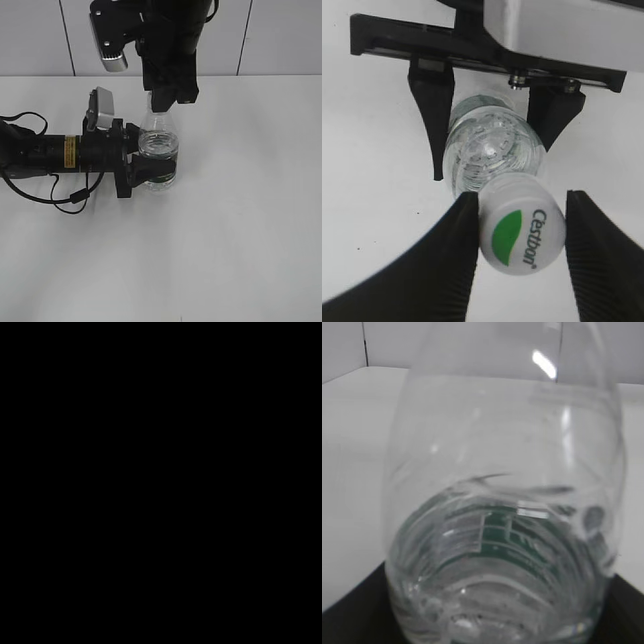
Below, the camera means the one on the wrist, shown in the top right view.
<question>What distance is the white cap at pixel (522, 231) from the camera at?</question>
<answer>11.1 cm</answer>
